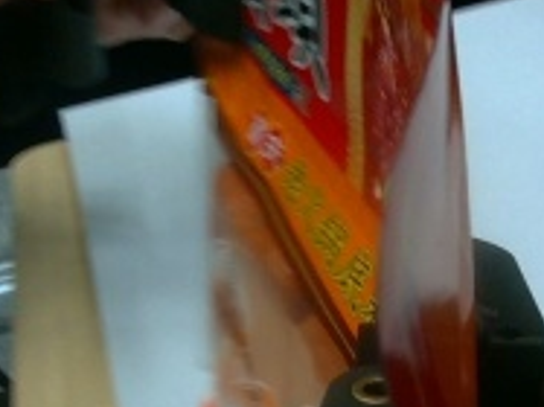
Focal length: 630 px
**Question:** Please determine whether the point at (213, 1) is closer to the camera than the point at (123, 18).
A) No
B) Yes
**Answer:** B)

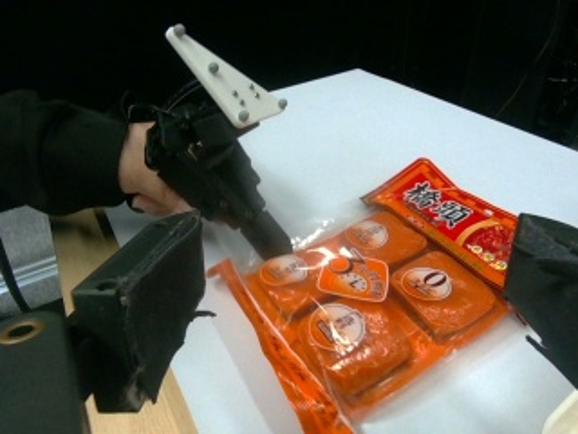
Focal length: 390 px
**Question:** Please determine whether the point at (241, 245) is closer to the camera than the point at (365, 322).
A) Yes
B) No
**Answer:** B)

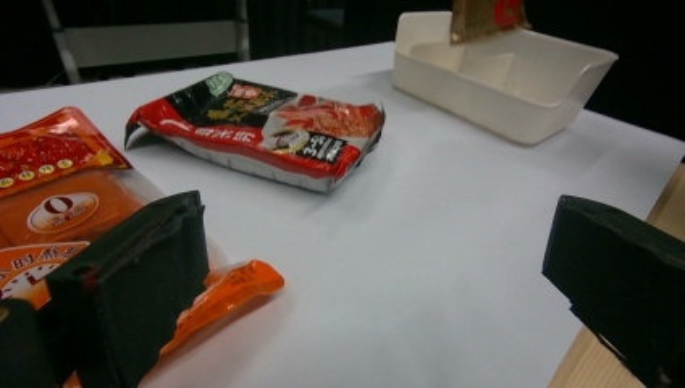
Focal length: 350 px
**Question:** Please determine whether the point at (230, 304) is closer to the camera than the point at (661, 160).
A) Yes
B) No
**Answer:** A)

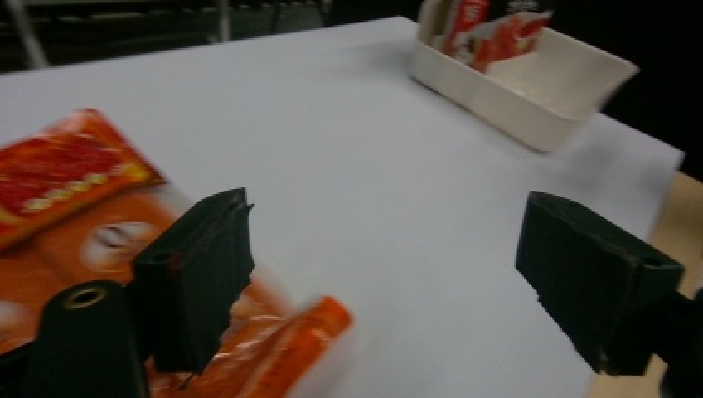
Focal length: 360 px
**Question:** Please determine whether the point at (481, 68) is closer to the camera than the point at (141, 300).
A) Yes
B) No
**Answer:** B)

